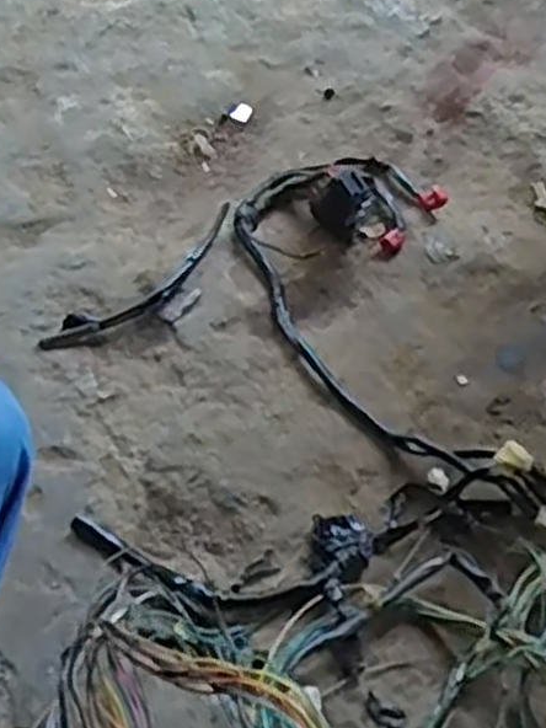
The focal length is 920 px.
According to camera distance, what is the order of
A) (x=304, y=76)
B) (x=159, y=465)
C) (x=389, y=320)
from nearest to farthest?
(x=159, y=465) → (x=389, y=320) → (x=304, y=76)

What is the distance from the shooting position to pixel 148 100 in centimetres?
115.2

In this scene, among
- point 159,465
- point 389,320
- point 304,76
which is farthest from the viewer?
point 304,76

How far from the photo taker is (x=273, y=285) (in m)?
1.018

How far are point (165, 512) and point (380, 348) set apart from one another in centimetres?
28.8

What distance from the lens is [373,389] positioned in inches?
37.91

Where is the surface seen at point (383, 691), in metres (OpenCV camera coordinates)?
(0.087, 0.259, 0.795)

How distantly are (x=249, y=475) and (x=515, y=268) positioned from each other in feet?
1.352

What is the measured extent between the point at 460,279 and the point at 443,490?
258 mm

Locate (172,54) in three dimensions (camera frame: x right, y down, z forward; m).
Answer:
(-0.136, -0.420, 1.195)

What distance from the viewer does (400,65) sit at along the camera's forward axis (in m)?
1.228

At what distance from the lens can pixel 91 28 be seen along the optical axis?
1205 millimetres

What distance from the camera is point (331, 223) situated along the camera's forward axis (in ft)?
3.424

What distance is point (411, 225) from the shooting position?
107.6 cm

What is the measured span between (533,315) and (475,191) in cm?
19.1

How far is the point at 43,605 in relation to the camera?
2.580 feet

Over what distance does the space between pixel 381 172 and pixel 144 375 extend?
1.334 feet

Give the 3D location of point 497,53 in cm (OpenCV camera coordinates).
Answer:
(32.2, -44.3, 127.5)

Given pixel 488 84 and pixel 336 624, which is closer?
pixel 336 624

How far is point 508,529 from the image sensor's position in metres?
0.899

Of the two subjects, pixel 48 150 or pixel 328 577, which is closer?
pixel 328 577

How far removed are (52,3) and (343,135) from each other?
0.464 metres

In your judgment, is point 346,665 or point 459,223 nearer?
point 346,665
